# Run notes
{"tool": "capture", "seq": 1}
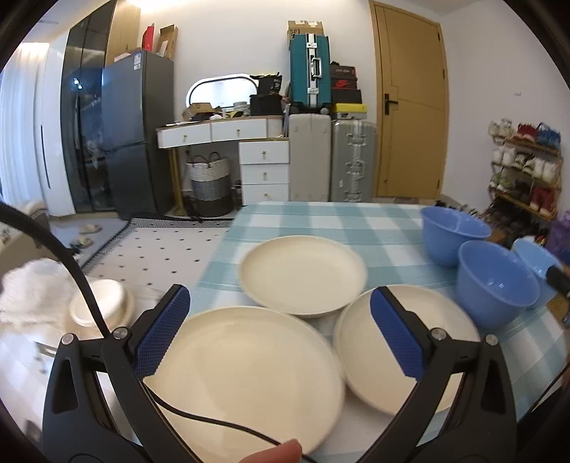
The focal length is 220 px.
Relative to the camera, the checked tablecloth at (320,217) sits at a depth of 0.66 m.
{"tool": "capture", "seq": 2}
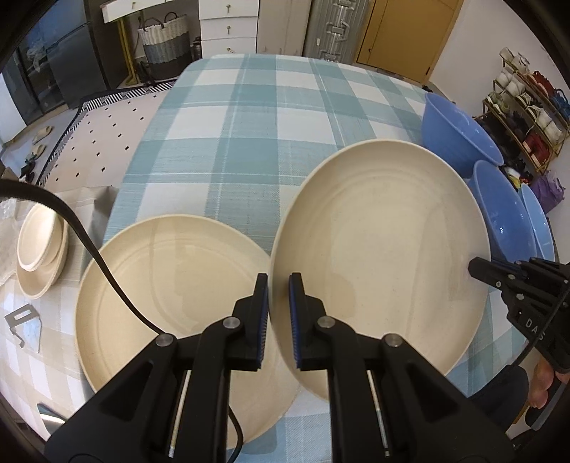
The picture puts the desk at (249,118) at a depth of 0.33 m.
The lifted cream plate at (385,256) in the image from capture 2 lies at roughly 0.17 m from the camera.
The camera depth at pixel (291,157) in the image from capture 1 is 1.76 m.
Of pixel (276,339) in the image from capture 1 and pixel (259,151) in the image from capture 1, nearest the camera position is pixel (276,339) in the image from capture 1.
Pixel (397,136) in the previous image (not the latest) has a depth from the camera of 2.17 m.
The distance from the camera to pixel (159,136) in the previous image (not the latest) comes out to 1.72 m.
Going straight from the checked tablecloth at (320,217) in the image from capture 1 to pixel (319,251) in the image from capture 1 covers 0.21 m.
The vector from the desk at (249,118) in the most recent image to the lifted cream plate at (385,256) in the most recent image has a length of 0.29 m.
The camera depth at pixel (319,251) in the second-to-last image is 0.48 m.
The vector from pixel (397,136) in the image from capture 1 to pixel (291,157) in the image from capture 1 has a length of 1.44 m.
